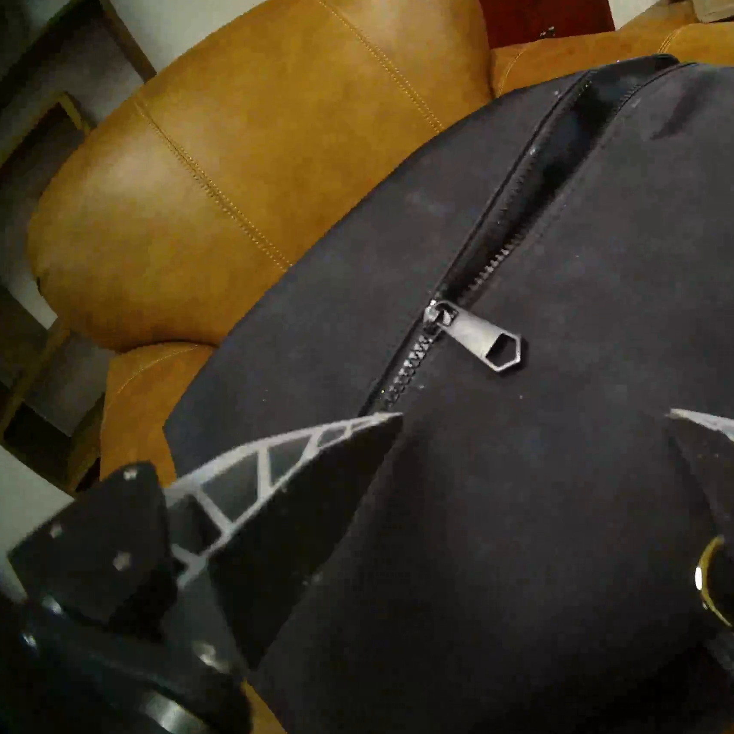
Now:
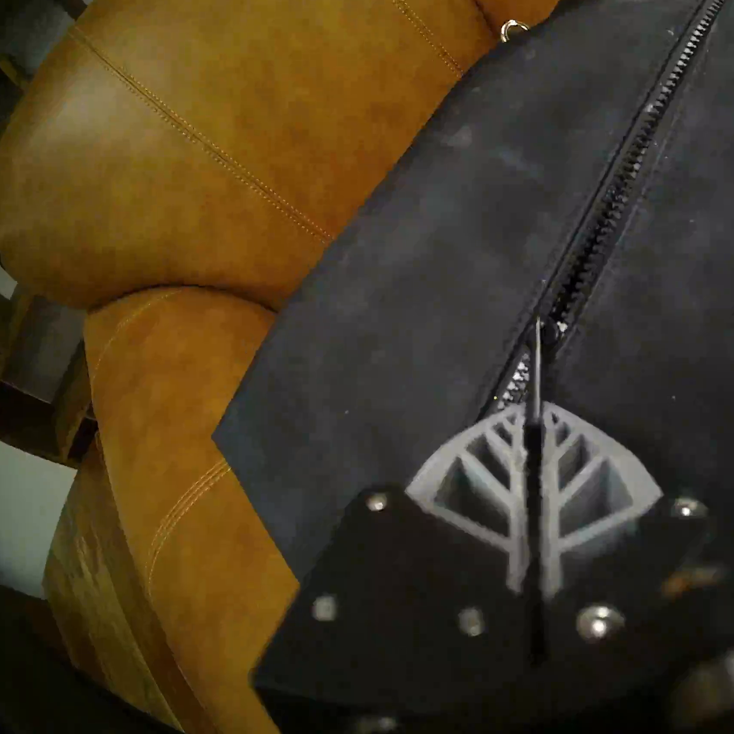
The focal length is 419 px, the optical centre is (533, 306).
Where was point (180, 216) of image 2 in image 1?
[208, 279]
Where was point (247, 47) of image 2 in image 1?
[289, 140]
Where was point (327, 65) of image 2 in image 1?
[358, 164]
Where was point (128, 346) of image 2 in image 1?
[140, 387]
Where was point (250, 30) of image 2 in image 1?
[293, 125]
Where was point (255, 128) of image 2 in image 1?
[287, 211]
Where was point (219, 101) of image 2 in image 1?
[259, 184]
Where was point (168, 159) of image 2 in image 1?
[205, 227]
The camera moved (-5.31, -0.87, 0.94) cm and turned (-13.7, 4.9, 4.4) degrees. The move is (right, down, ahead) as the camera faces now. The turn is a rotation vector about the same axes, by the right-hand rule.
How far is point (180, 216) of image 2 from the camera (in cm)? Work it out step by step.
Match in image 1: (208, 279)
Lens distortion: too large to triangulate
Depth ≈ 40.3 cm
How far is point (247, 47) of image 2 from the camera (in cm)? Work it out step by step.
Match in image 1: (289, 140)
Lens distortion: too large to triangulate
Depth ≈ 39.4 cm
